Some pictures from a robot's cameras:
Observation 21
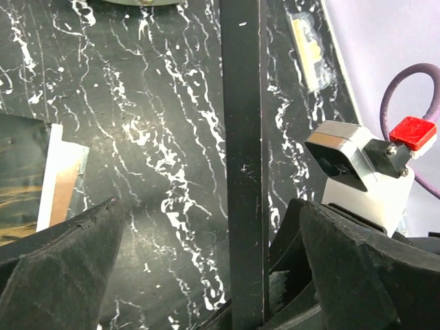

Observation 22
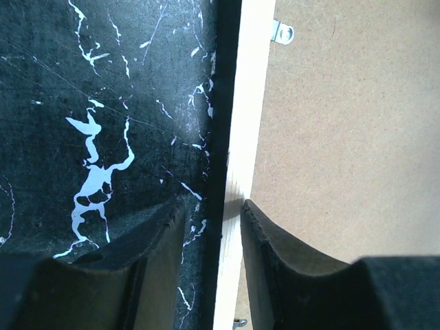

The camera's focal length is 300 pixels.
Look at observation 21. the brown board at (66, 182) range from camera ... 39.9cm.
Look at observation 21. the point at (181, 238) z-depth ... 48.1cm.
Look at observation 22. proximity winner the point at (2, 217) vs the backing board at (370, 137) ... The point at (2, 217).
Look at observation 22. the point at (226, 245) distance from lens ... 17.0cm.
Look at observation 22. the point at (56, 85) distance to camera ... 11.2cm.
